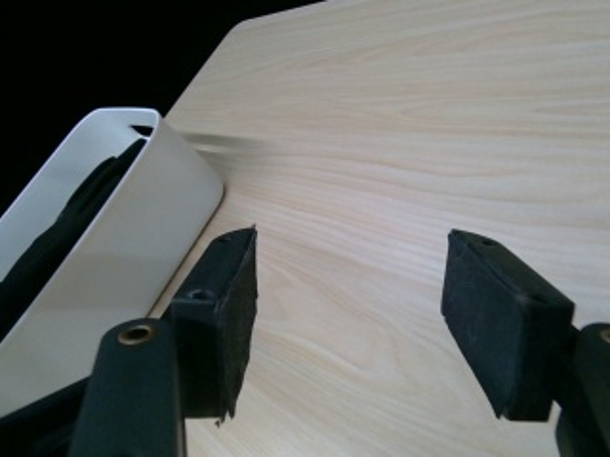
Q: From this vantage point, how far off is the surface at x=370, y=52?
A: Approximately 399 millimetres.
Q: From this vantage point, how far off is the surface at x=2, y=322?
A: Approximately 294 millimetres.
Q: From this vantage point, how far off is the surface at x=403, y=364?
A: Approximately 224 millimetres.
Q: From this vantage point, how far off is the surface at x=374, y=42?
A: Approximately 404 millimetres.
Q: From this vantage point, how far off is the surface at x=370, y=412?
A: Approximately 221 millimetres.
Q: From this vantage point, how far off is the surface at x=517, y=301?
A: Approximately 70 millimetres.
